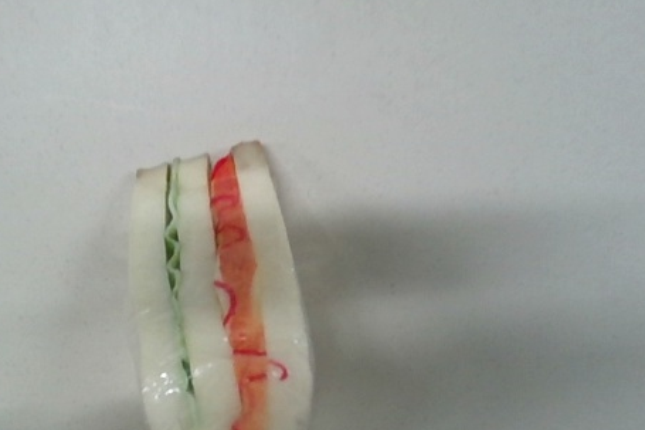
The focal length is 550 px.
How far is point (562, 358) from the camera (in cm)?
22.4
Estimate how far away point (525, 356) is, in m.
0.223
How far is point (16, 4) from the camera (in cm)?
18.4
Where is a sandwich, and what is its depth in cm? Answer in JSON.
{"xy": [224, 362], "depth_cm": 14.5}
